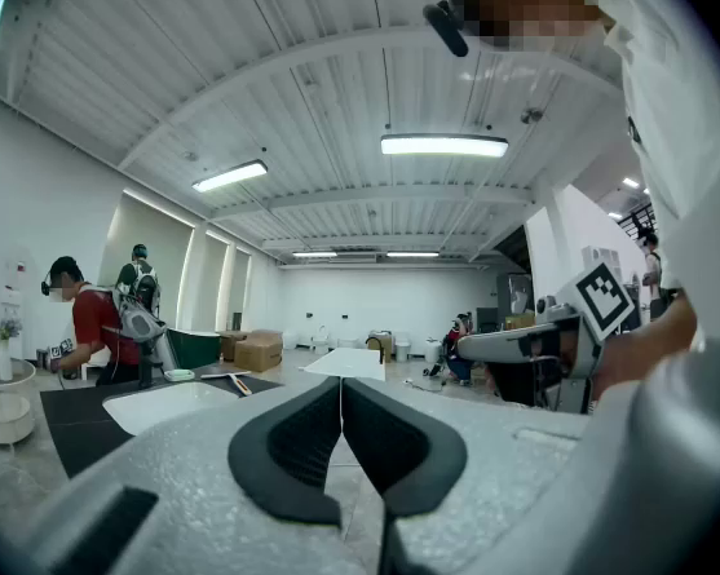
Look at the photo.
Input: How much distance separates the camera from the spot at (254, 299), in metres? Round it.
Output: About 4.90 metres.
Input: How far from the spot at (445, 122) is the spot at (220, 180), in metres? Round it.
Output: About 2.61 metres.
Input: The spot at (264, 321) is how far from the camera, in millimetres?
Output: About 5317 millimetres.
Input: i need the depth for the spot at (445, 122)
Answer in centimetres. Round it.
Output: About 152 centimetres.
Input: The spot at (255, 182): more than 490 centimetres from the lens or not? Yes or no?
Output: No.
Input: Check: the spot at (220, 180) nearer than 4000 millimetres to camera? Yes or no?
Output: Yes.
